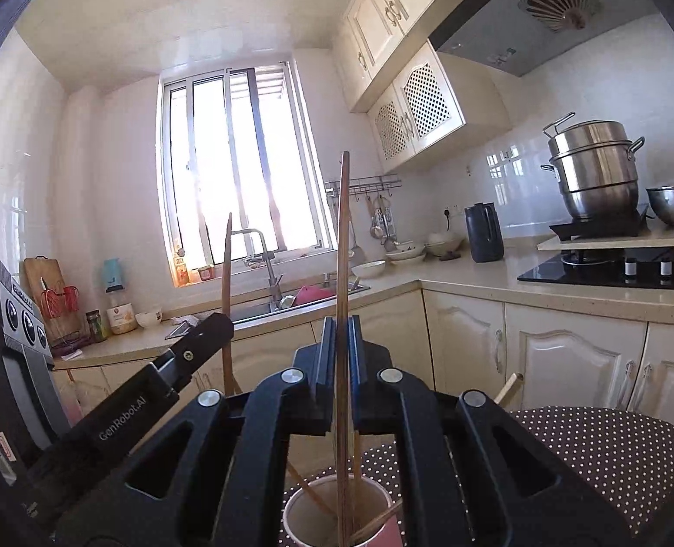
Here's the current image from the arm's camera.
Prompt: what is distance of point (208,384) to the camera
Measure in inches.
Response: 30.1 in from the camera.

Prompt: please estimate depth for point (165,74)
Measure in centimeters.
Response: 114.0 cm or so.

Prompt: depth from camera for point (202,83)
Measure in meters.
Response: Depth: 1.316 m.

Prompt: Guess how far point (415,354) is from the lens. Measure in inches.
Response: Maybe 38.2 in.

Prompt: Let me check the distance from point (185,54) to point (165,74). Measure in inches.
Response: They're about 8.8 in apart.

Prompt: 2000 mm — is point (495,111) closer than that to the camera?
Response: yep

